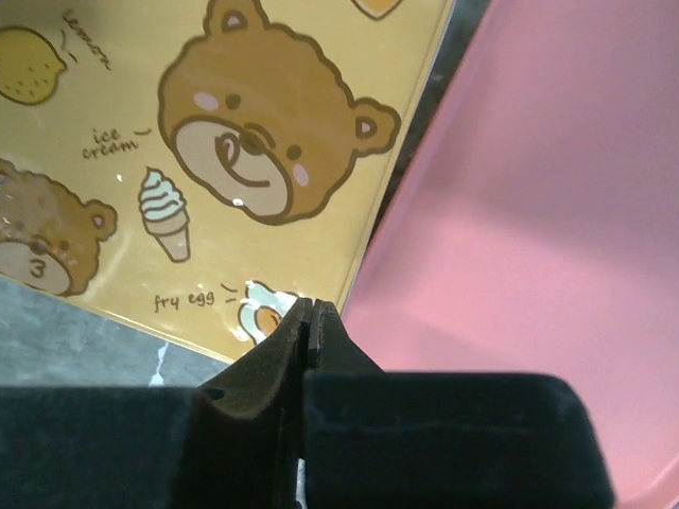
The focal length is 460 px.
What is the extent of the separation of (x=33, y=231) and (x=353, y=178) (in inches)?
5.56

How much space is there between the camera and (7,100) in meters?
0.180

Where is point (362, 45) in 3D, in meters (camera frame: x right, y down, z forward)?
(0.008, -0.073, 0.161)

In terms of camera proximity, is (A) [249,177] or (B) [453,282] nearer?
(A) [249,177]

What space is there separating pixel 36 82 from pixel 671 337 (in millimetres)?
321

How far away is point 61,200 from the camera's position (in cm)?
19.1

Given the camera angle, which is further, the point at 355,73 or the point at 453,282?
the point at 453,282

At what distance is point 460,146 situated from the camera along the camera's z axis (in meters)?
0.223

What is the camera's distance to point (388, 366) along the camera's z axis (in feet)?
0.876

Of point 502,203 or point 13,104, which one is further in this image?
point 502,203

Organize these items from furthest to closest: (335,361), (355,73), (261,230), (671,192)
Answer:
(671,192) → (261,230) → (355,73) → (335,361)

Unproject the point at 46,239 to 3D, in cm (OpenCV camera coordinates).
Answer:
(-12.7, -0.7, 19.6)

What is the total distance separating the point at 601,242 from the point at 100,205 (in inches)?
9.25

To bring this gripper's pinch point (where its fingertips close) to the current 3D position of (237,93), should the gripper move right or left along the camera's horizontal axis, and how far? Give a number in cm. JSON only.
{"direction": "left", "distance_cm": 3.1}

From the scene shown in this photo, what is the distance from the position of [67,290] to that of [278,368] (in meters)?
0.156

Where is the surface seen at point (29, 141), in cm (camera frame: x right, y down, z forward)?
(-12.7, -4.6, 18.5)

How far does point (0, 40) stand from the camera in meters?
0.173

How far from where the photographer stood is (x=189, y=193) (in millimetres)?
184

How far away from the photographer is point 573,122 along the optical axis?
214 millimetres

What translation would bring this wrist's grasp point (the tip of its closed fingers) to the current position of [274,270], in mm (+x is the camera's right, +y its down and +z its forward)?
(-19, -11, 39)

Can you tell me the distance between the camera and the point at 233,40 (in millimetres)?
165

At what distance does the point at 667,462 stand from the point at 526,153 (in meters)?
0.202

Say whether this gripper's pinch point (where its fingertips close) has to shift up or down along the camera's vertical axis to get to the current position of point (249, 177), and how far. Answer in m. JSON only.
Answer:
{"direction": "up", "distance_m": 0.048}

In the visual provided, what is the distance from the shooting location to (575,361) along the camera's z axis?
253 mm

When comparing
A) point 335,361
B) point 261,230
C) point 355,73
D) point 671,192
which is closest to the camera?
point 335,361

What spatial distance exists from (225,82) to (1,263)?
13.1 cm

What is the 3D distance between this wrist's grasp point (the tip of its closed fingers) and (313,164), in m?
0.058
